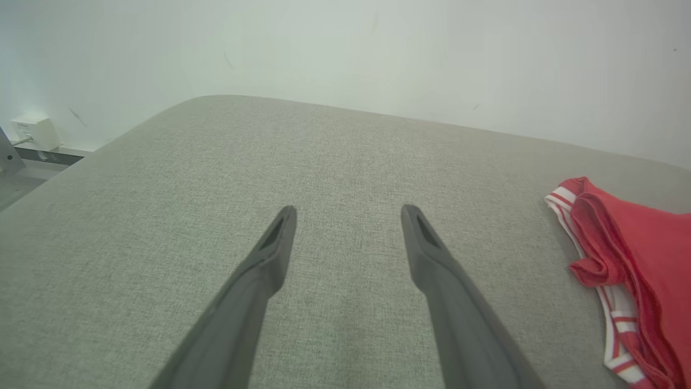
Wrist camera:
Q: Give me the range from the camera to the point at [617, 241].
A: 19.2 cm from the camera.
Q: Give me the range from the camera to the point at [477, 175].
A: 29.5 cm from the camera.
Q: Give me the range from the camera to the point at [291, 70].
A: 58.5 cm from the camera.
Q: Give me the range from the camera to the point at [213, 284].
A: 17.6 cm from the camera.
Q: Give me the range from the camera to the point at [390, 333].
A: 16.7 cm from the camera.
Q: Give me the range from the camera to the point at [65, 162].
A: 74.3 cm from the camera.
